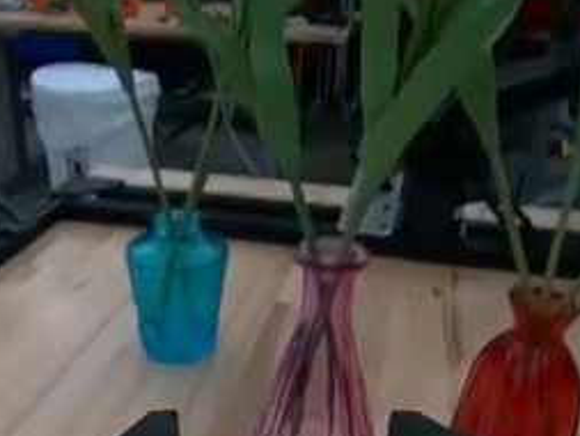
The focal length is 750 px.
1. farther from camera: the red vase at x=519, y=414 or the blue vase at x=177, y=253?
blue vase
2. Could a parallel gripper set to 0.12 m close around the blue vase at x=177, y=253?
Yes.
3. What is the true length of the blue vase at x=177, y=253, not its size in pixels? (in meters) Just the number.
0.105
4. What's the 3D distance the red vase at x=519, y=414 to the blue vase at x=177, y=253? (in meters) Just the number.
0.236
